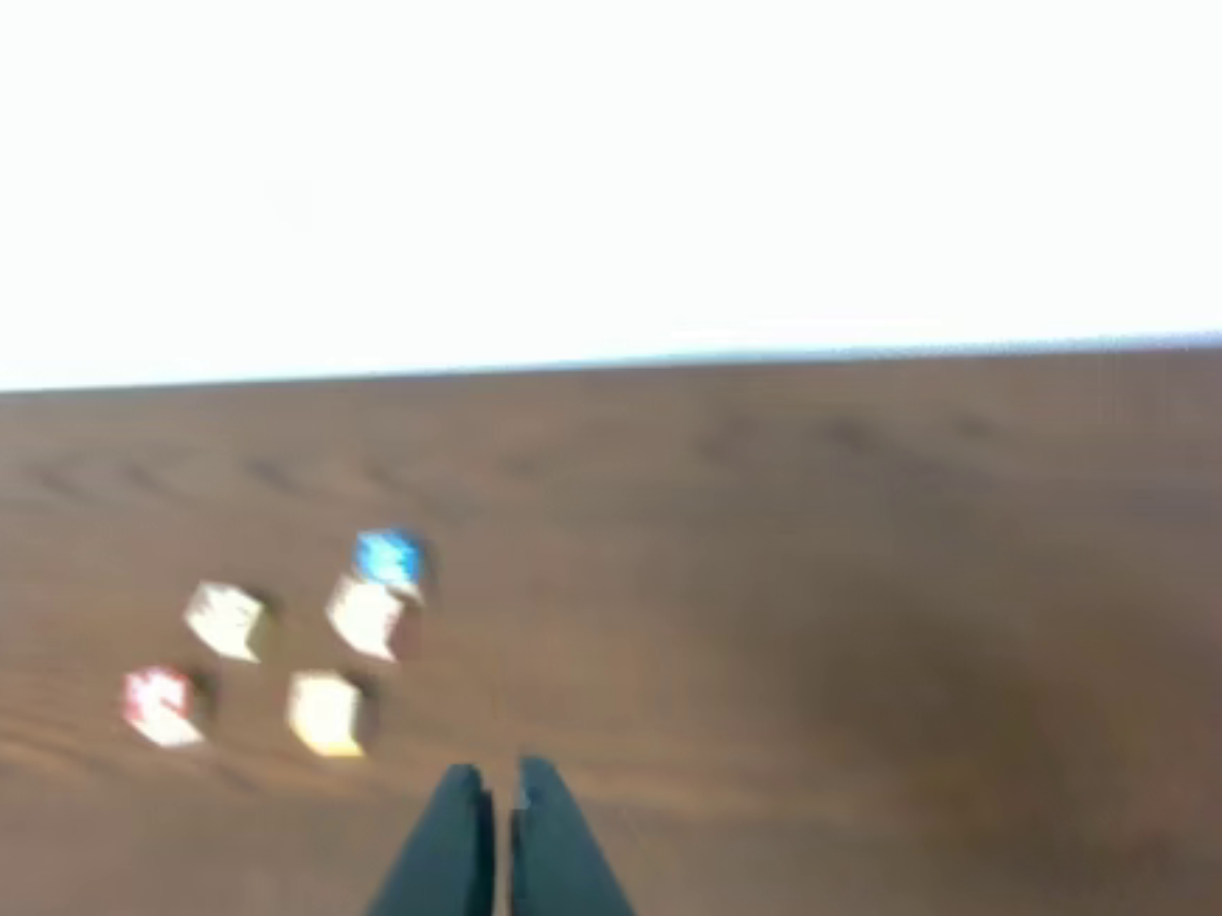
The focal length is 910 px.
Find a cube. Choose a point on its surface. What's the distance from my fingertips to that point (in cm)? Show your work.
Where the fingertips would meet: pixel (481, 837), depth ≈ 9.5 cm
Cube: pixel (226, 613), depth ≈ 57.9 cm
Forward = object depth − fingertip depth = 57.9 − 9.5 = 48.4 cm
Right of the fingertips ≈ -16.3 cm
Down from the fingertips ≈ 3.6 cm
Distance = √(forward² + right² + down²) = √(48.4² + (-16.3)² + 3.6²) = 51.2 cm
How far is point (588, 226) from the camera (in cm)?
59.4
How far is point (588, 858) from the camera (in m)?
0.07
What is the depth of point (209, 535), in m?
0.67
